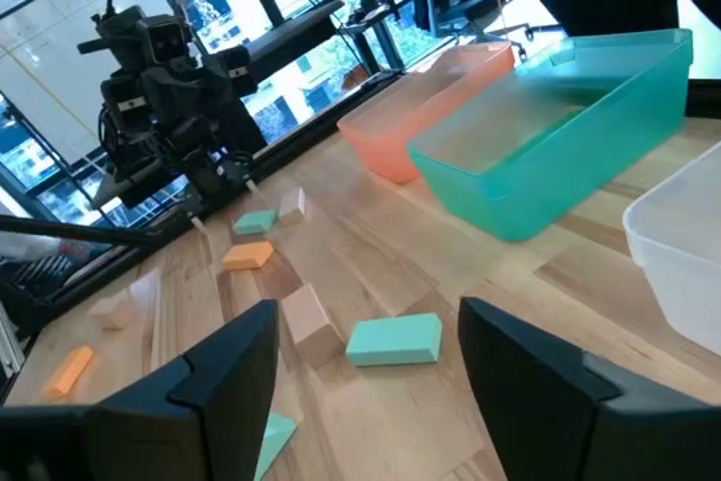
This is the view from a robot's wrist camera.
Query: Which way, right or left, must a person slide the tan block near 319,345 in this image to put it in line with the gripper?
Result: right
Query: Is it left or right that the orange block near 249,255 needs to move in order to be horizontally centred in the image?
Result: right
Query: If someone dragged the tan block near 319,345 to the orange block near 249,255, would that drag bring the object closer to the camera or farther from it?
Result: farther
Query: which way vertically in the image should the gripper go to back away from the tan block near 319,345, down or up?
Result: up
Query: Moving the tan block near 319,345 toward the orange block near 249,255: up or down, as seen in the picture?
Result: up
